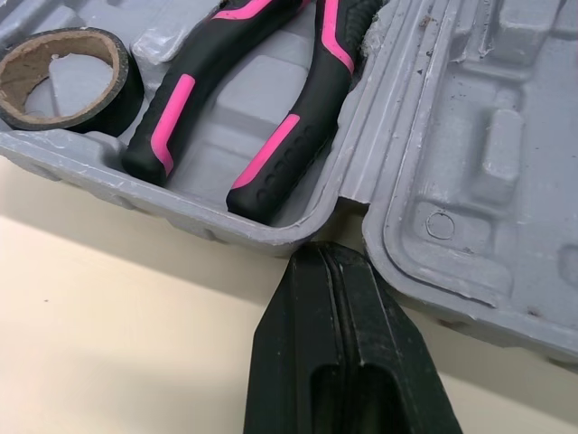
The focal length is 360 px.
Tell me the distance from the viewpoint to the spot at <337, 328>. It's roughly 2.5 in from the lens.
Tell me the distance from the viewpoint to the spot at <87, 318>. It's roughly 3.6 in from the lens.
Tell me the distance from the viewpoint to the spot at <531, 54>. It's roughly 4.4 in from the lens.
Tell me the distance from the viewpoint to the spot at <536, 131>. It's roughly 4.4 in from the lens.
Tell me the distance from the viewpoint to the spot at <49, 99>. It's roughly 4.3 in from the lens.
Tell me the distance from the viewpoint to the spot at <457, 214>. It's roughly 3.8 in from the lens.
